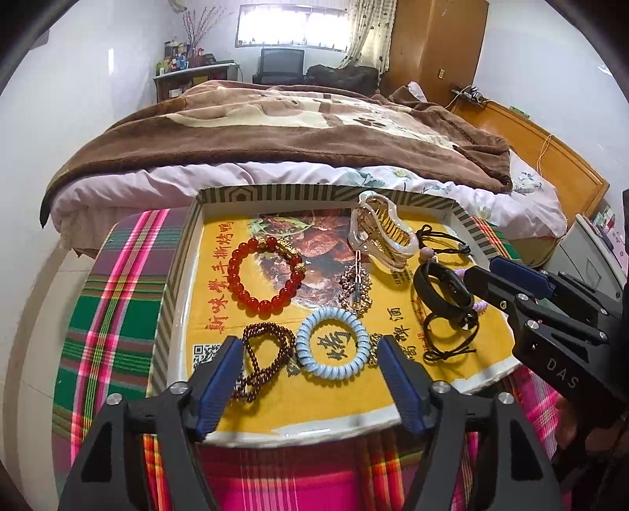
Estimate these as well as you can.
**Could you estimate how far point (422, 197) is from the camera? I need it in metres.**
0.279

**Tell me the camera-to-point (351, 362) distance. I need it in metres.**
0.154

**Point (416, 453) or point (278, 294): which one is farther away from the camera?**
point (278, 294)

